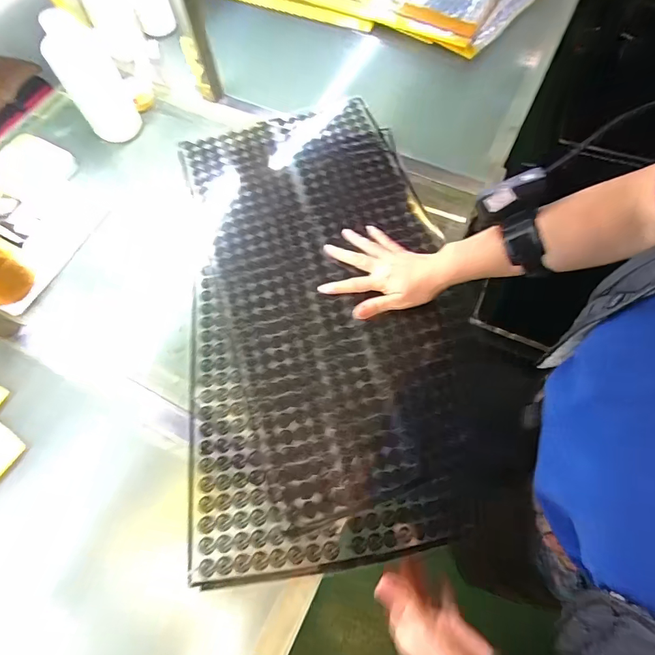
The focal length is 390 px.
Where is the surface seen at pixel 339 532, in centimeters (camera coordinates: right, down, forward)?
(1.3, 21.7, 41.1)

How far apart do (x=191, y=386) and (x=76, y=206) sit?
15.84 inches

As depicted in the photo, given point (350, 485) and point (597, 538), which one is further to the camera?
point (350, 485)

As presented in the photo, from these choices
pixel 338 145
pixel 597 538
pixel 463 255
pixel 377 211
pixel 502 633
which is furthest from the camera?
pixel 502 633

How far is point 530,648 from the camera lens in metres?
1.020

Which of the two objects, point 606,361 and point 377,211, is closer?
point 606,361

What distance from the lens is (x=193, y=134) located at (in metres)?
0.676

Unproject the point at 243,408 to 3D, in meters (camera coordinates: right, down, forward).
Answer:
(-0.102, 0.098, 0.469)

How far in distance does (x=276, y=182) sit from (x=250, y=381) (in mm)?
327

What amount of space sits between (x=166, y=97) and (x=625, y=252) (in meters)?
0.783

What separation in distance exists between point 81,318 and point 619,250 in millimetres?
641

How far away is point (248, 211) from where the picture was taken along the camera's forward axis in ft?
1.953

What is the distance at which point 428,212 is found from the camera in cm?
58.4

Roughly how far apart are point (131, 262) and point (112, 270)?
1.15 inches

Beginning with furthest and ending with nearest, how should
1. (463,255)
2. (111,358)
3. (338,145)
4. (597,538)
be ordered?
(338,145) → (111,358) → (463,255) → (597,538)

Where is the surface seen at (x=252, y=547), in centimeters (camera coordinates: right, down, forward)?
(-7.9, 23.1, 40.8)

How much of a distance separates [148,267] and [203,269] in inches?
3.51

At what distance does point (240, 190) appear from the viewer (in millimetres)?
611

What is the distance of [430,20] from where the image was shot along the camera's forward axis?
0.773 metres

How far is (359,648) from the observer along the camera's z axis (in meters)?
1.171

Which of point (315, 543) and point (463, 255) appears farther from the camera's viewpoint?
point (463, 255)

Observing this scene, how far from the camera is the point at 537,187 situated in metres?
0.393

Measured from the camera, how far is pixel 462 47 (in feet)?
2.478
